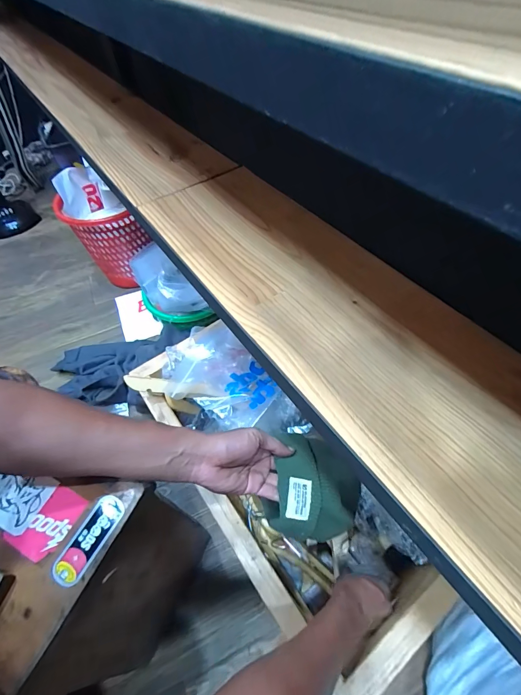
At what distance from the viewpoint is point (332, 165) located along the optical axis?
64.0 centimetres

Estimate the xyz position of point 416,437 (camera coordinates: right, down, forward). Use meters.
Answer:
(0.125, 0.072, 0.264)

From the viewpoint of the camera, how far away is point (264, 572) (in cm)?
49.0

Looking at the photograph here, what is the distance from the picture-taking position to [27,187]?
1.87 meters

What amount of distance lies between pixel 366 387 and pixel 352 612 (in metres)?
0.32

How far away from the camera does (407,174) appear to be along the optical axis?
100 millimetres

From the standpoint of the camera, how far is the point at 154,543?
48.8cm

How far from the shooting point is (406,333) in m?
0.33

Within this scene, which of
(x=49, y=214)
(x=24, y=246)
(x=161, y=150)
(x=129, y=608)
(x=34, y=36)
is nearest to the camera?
(x=129, y=608)

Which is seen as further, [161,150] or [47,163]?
[47,163]

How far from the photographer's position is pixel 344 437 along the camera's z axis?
0.27m

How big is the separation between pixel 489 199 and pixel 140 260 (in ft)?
2.78

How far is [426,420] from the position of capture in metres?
0.27

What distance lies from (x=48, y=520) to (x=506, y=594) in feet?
1.43

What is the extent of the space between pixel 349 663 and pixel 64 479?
0.43m

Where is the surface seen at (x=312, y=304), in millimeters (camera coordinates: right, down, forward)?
(56, -46, 353)

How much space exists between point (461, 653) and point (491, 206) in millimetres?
767

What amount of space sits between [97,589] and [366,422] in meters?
0.37

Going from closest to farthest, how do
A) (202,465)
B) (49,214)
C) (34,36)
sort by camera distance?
(202,465)
(34,36)
(49,214)

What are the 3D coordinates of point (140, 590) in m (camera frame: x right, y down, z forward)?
(-0.179, 0.362, 0.491)

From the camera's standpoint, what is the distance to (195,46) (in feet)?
0.52

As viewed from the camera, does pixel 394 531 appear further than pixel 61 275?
No
